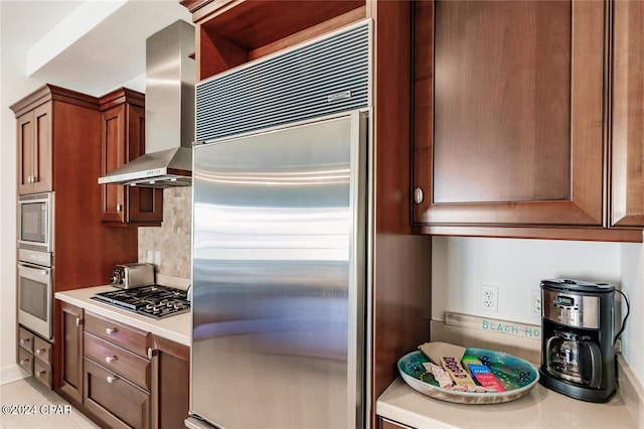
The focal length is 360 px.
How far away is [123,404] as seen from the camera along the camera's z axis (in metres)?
2.05

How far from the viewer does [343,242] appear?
1.04 metres

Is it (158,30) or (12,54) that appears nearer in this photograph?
(158,30)

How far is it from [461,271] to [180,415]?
4.65ft

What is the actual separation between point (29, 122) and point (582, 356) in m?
3.80

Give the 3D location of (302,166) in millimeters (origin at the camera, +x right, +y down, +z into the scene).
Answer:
(-60, -147, 1122)

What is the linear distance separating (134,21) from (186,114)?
29.2 inches

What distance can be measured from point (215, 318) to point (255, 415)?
14.3 inches

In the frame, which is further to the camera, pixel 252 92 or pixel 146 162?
pixel 146 162

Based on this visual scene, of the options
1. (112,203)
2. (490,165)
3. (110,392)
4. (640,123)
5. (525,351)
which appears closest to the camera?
(640,123)

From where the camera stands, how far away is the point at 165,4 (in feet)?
7.06

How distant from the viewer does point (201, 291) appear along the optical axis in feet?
4.66

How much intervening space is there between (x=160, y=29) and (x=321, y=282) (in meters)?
2.28

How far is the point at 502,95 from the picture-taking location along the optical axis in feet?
3.54

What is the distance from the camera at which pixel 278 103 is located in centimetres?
124

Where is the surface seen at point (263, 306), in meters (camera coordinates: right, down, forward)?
(-0.20, 0.31, 1.22)

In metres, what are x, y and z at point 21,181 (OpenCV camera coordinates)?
(-2.52, -0.27, 3.06)

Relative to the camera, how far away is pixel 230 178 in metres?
1.32

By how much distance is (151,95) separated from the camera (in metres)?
2.37

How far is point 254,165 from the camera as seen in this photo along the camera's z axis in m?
1.25

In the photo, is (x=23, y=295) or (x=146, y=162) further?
(x=23, y=295)

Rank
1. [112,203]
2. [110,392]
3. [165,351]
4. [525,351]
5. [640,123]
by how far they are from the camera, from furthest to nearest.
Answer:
[112,203] > [110,392] > [165,351] > [525,351] > [640,123]

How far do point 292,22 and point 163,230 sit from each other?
6.63 ft
